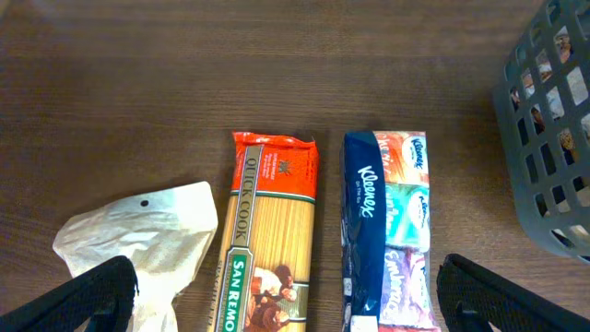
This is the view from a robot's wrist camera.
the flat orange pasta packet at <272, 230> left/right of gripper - left
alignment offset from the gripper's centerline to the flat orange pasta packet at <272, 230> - 2.0 centimetres left; 9.9 centimetres down
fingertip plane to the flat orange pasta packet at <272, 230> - 14.9 centimetres
